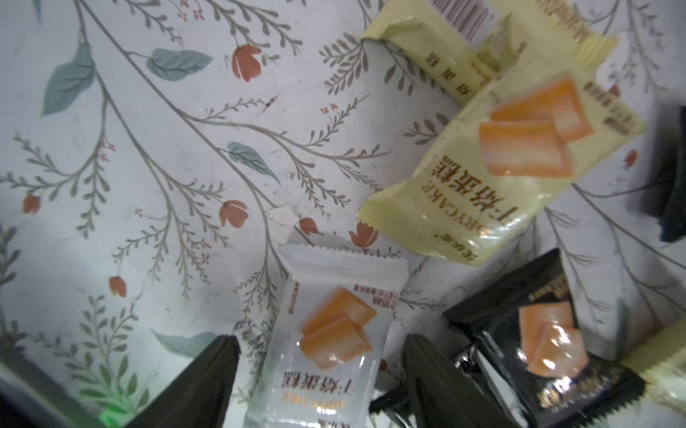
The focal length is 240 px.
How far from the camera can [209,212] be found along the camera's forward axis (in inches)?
3.83

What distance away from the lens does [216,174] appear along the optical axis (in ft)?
0.314

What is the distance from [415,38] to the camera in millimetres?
83

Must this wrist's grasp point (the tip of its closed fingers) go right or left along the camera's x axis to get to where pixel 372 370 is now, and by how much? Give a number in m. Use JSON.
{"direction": "right", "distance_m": 0.019}

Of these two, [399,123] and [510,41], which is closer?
[510,41]

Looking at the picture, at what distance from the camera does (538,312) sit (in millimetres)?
98

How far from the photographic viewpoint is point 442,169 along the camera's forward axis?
79 millimetres

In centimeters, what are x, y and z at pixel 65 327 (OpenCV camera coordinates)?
(-10.7, 4.5, 9.8)

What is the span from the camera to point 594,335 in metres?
0.121

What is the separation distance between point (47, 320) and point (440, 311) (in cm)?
16.8

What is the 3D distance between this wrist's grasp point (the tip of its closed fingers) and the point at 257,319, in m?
0.032

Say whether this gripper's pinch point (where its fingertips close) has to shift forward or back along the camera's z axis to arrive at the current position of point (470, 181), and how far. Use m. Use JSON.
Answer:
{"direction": "back", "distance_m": 0.017}

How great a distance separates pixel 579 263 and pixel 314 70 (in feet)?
0.485

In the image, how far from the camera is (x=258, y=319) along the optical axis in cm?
10.3

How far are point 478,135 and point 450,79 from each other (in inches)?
1.07

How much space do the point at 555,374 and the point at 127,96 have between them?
0.200 m

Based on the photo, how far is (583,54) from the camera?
92mm

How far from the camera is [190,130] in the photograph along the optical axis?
9.3cm

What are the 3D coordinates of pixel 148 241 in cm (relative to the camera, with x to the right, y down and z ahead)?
(-7.1, 1.1, 9.7)

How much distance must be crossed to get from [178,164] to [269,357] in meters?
0.080

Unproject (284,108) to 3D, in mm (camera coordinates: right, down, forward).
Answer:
(-16, -38, 95)

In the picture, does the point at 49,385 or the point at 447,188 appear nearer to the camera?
the point at 447,188

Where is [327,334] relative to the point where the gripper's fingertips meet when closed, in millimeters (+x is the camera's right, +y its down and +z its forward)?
(0, -6, -3)

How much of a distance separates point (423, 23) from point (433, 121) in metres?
0.033
